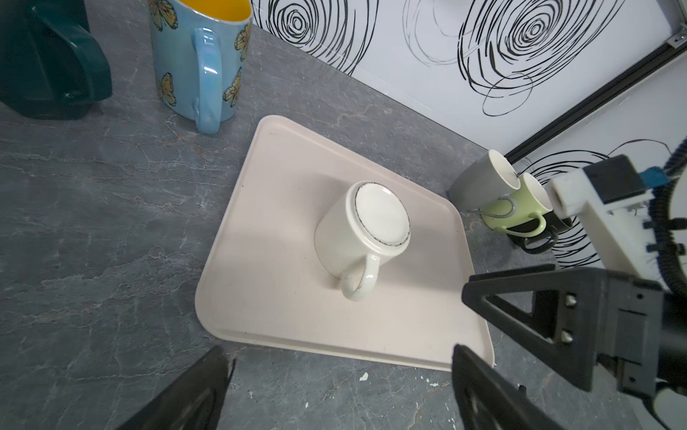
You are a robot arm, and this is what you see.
In terms of distance to the camera, between the point at 342,112 and the point at 460,136 the larger belongs to the point at 460,136.
The straight-line distance between the point at 174,302 and the point at 146,340 is 29mm.
The distance from the camera to the point at 142,296 is 189mm.
From the lens, the point at 174,302 is about 198mm away.
Going straight from the point at 140,81 to the point at 455,116 covers 691mm.
The camera's distance to the point at 140,81 comes out to 273mm.
